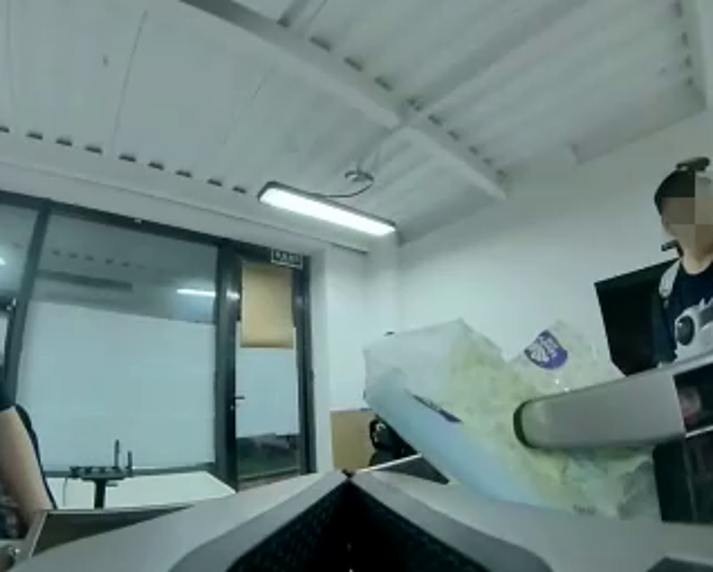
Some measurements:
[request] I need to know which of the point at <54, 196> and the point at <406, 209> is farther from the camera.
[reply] The point at <406, 209>
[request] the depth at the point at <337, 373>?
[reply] 3.43 metres
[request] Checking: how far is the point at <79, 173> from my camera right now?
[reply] 2.21 metres
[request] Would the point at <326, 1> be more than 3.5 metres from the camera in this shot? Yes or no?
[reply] No
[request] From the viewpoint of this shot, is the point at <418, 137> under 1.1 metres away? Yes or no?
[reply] No
